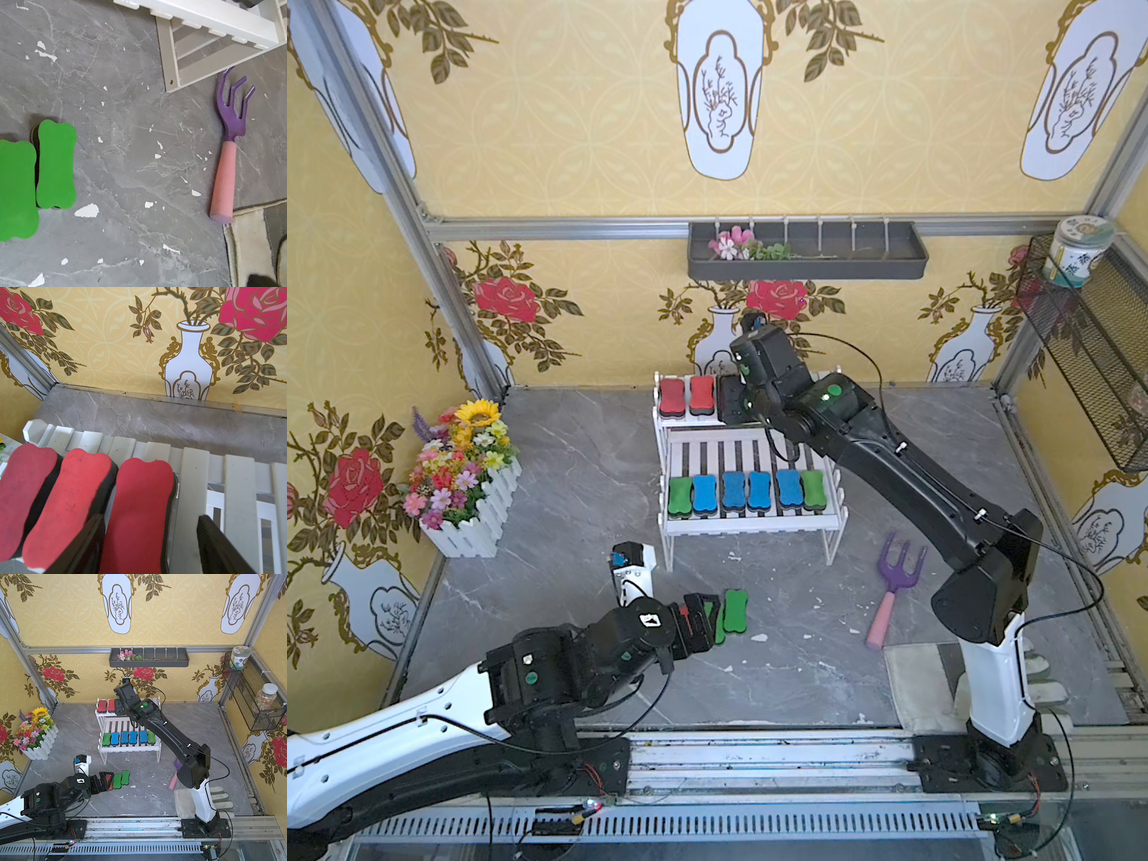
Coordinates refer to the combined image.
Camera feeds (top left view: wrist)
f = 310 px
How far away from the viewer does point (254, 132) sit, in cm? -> Point (254, 132) sits about 52.1 centimetres away.
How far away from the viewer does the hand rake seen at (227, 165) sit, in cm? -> The hand rake seen at (227, 165) sits about 43.1 centimetres away.
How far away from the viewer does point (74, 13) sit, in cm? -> Point (74, 13) sits about 32.8 centimetres away.
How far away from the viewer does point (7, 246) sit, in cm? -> Point (7, 246) sits about 24.3 centimetres away.
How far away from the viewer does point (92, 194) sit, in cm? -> Point (92, 194) sits about 30.4 centimetres away.
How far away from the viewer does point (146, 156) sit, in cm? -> Point (146, 156) sits about 36.1 centimetres away.
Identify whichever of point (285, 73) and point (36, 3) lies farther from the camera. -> That's point (285, 73).
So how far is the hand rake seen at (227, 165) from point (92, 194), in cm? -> Around 20.2 centimetres, point to point.
